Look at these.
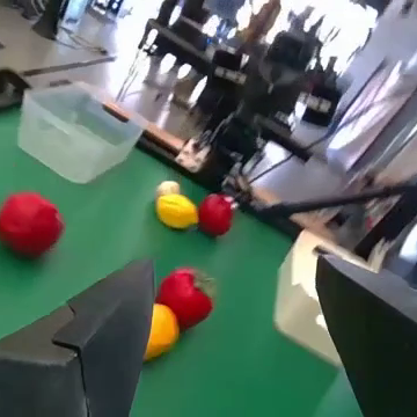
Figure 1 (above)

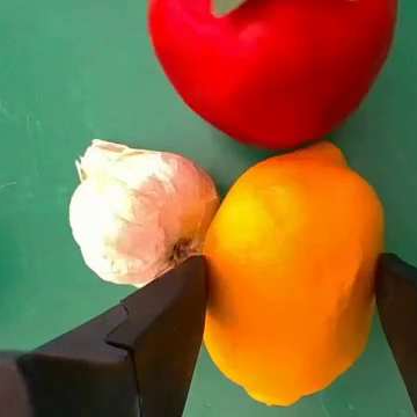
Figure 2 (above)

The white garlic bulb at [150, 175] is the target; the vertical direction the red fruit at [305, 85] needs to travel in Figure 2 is down.
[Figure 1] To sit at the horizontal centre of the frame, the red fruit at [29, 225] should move right.
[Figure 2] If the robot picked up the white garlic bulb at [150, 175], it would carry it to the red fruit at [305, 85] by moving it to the right in the frame.
